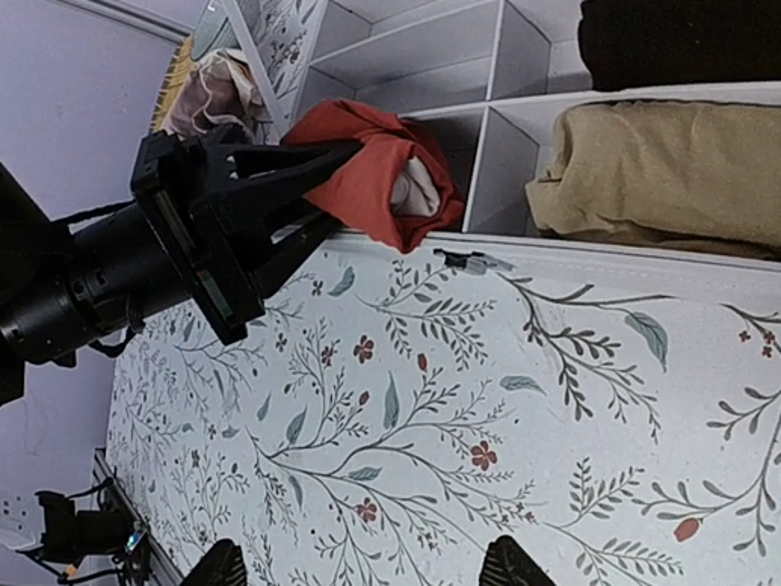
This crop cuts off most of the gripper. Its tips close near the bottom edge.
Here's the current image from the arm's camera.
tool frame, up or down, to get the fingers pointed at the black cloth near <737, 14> up
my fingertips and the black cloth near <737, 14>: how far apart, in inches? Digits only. 7.3
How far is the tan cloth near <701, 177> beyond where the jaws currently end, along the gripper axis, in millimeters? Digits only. 69
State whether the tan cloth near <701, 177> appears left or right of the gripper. right
